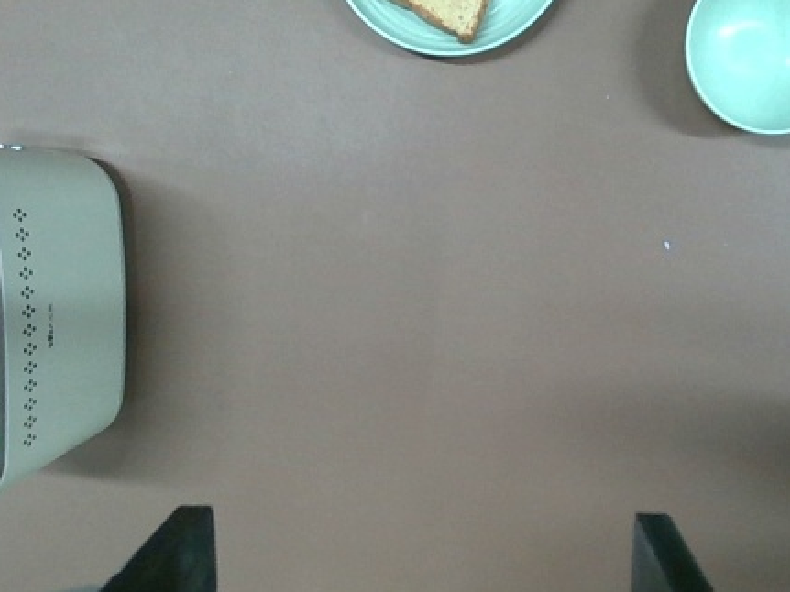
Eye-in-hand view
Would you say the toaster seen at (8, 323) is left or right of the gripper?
left
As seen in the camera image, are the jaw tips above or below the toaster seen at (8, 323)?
Below
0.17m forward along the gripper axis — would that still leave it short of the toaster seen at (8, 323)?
Yes
